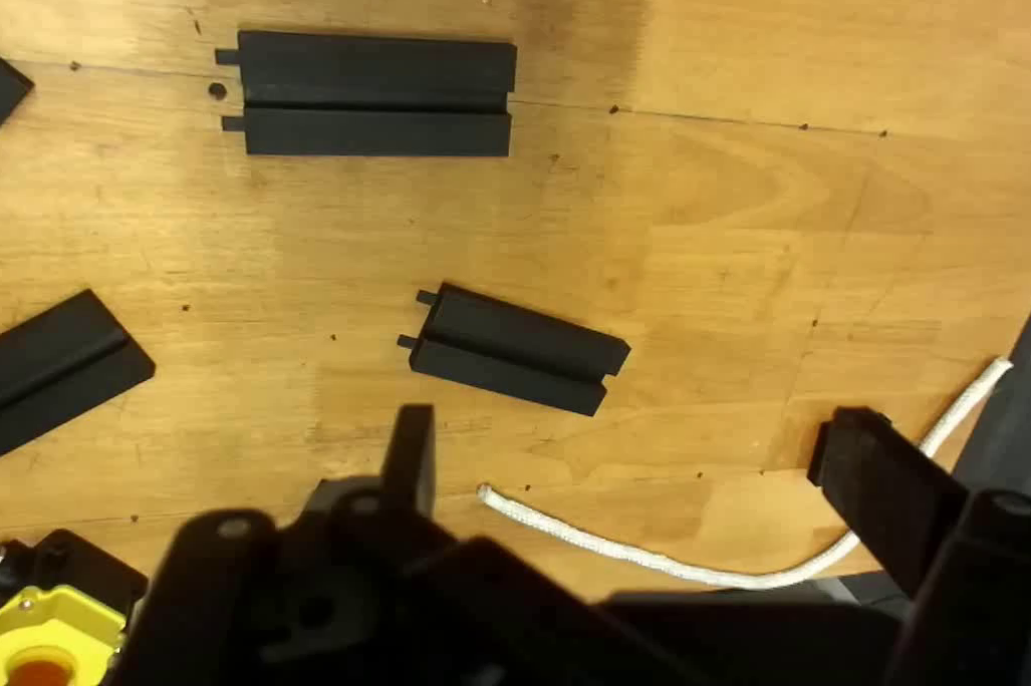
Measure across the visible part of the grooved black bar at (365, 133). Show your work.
Real span ≈ 15.3 cm
Edge pixels: (245, 129), (509, 138)
Span in pixels = √((509 − 245)² + (138 − 129)²) = 264 px
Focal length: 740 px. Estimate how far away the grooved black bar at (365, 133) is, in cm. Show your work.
Distance = focal length × real span / span in pixels = 740 × 15.3 / 264 = 42.9 cm
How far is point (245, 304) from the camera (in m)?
0.465
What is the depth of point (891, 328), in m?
0.607
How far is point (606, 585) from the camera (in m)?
0.671
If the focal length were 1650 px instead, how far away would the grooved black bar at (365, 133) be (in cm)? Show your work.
Distance = focal length × real span / span in pixels = 1650 × 15.3 / 264 = 95.6 cm
